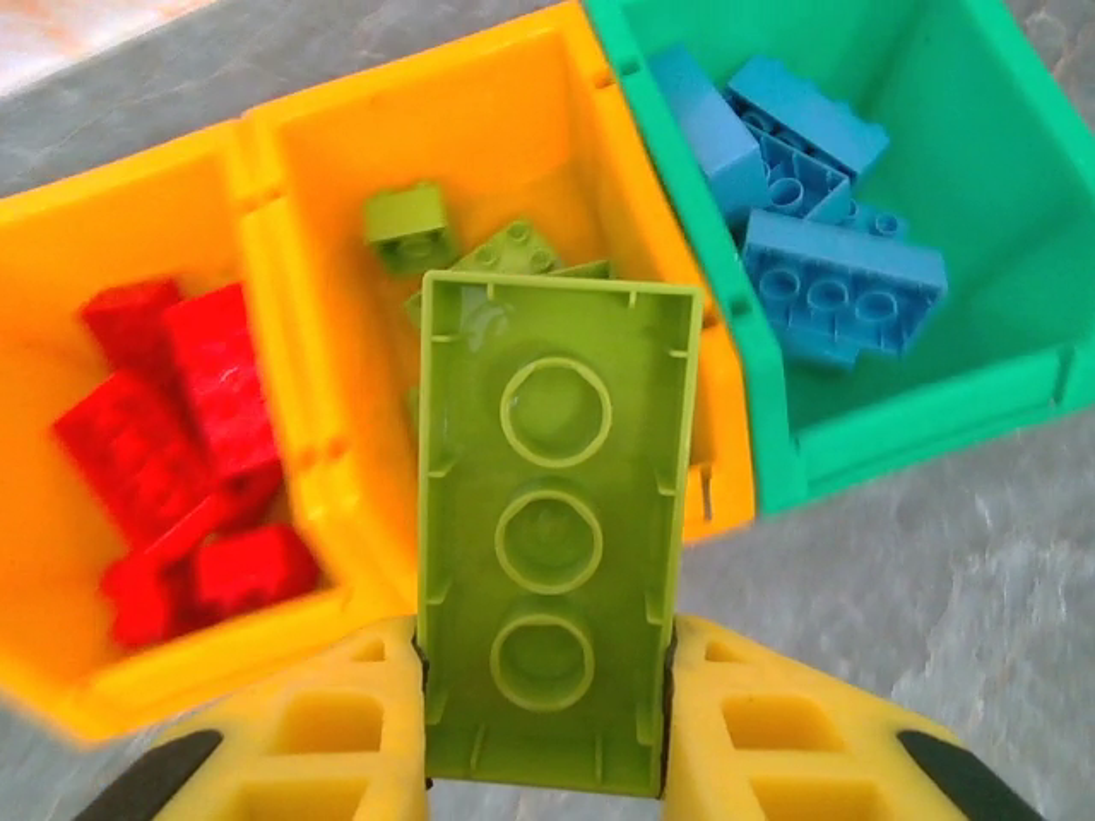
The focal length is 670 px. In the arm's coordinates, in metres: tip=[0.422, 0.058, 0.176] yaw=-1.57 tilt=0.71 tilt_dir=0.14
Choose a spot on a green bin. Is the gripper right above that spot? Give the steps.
Green bin: at (1027, 394)
Spot straight below the gripper: (557, 656)
Offset right in the image ≈ 0.140 m
Offset up in the image ≈ 0.068 m
Image right, in the arm's axes = (cos(yaw), sin(yaw)) = (cos(-1.57), sin(-1.57)) = (0.001, -1.000)
Image up, in the arm's axes = (-sin(yaw), cos(yaw)) = (1.000, 0.001)
Move = offset right × image right + offset up × image up = 0.140 × (0.001, -1.000) + 0.068 × (1.000, 0.001) = (0.068, -0.140) m
Goal = tip + move = (0.422, 0.058) + (0.068, -0.140) = (0.490, -0.082) m
Length of the move = √(0.068² + (-0.140)²) = 0.156 m
Lined up (within 0.02 m)? 0.156 ≥ 0.02, so no
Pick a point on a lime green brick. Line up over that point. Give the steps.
Lime green brick: at (556, 532)
Spot straight below the gripper: (557, 656)
Offset right in the image ≈ 0.001 m
Offset up in the image ≈ 0.016 m
Image right, in the arm's axes = (cos(yaw), sin(yaw)) = (cos(-1.57), sin(-1.57)) = (0.001, -1.000)
Image up, in the arm's axes = (-sin(yaw), cos(yaw)) = (1.000, 0.001)
Move = offset right × image right + offset up × image up = 0.001 × (0.001, -1.000) + 0.016 × (1.000, 0.001) = (0.016, -0.001) m
Goal = tip + move = (0.422, 0.058) + (0.016, -0.001) = (0.438, 0.057) m
Length of the move = √(0.016² + (-0.001)²) = 0.016 m
Lined up already (within 0.02 m)? 0.016 < 0.02, so yes
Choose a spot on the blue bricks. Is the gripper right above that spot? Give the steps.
Blue bricks: at (839, 291)
Spot straight below the gripper: (557, 656)
Offset right in the image ≈ 0.081 m
Offset up in the image ≈ 0.102 m
Image right, in the arm's axes = (cos(yaw), sin(yaw)) = (cos(-1.57), sin(-1.57)) = (0.001, -1.000)
Image up, in the arm's axes = (-sin(yaw), cos(yaw)) = (1.000, 0.001)
Move = offset right × image right + offset up × image up = 0.081 × (0.001, -1.000) + 0.102 × (1.000, 0.001) = (0.102, -0.081) m
Goal = tip + move = (0.422, 0.058) + (0.102, -0.081) = (0.524, -0.023) m
Length of the move = √(0.102² + (-0.081)²) = 0.130 m
Lined up (within 0.02 m)? 0.130 ≥ 0.02, so no
